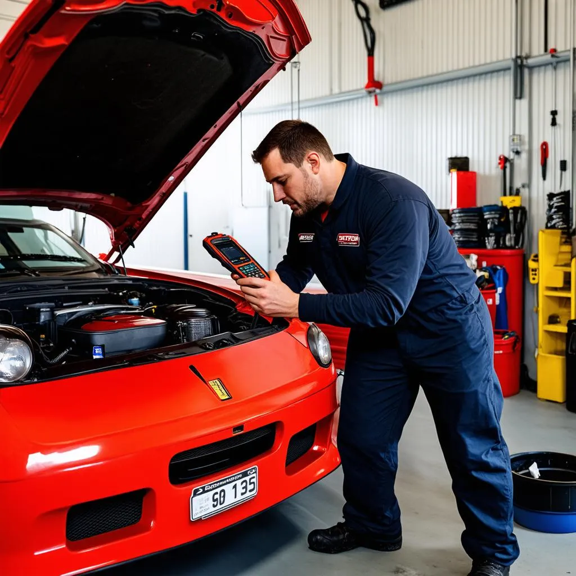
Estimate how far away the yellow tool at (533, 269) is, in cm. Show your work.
Edges: (533, 254), (533, 285)
Physical size parallel to the image plane ≈ 24.6 cm
Size in the image = 285 - 254 = 31 px
Focal length ≈ 600 px
Distance = focal length × physical size / size in the image = 600 × 24.6 / 31 = 476.1 cm
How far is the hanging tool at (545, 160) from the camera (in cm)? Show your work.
Edges: (544, 140), (544, 180)
Physical size parallel to the image plane ≈ 33.8 cm
Size in the image = 180 - 140 = 40 px
Distance = focal length × physical size / size in the image = 600 × 33.8 / 40 = 507.0 cm
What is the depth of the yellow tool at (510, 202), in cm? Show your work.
Edges: (500, 202), (521, 200)
Physical size parallel to the image plane ≈ 17.6 cm
Size in the image = √((521 - 500)² + (202 - 200)²) = 21 px
Distance = focal length × physical size / size in the image = 600 × 17.6 / 21 = 502.9 cm
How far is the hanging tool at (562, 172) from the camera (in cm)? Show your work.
Edges: (561, 159), (561, 189)
Physical size parallel to the image plane ≈ 25.0 cm
Size in the image = 189 - 159 = 30 px
Distance = focal length × physical size / size in the image = 600 × 25.0 / 30 = 500.0 cm
